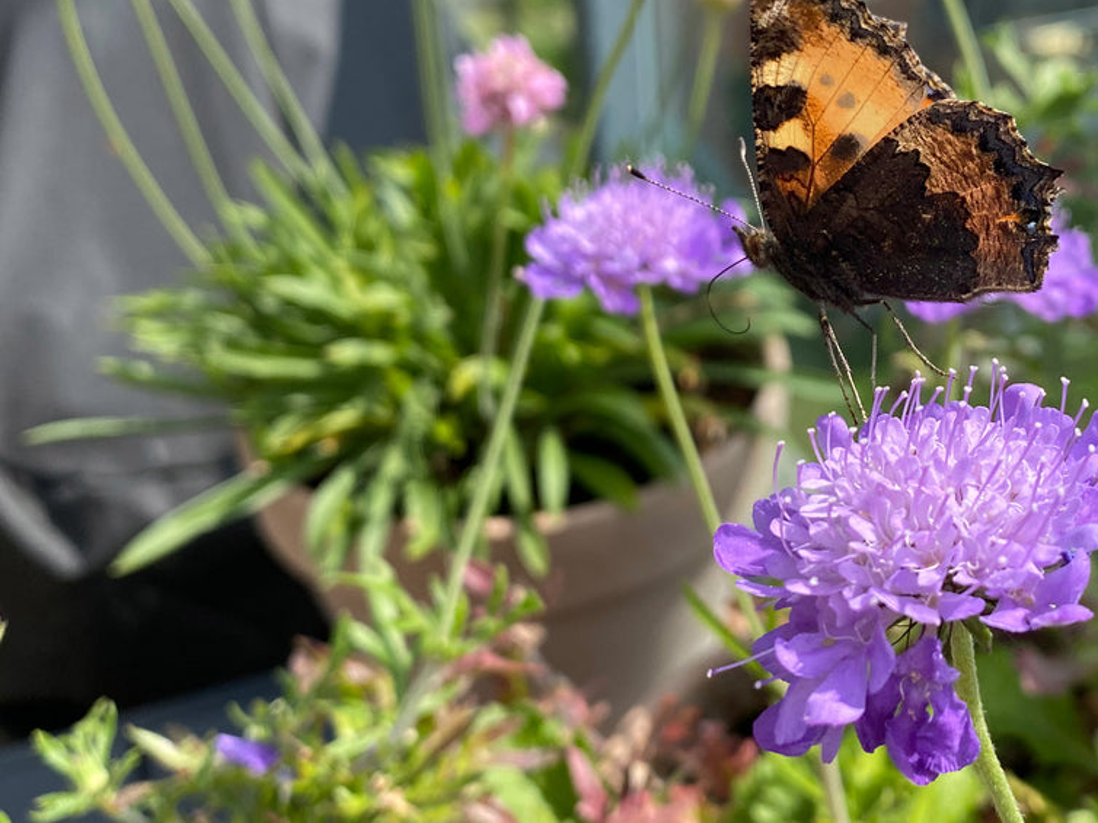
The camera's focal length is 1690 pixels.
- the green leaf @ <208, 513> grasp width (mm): 11
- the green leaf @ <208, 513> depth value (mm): 482
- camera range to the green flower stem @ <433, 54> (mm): 502
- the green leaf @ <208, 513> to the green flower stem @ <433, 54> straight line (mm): 148
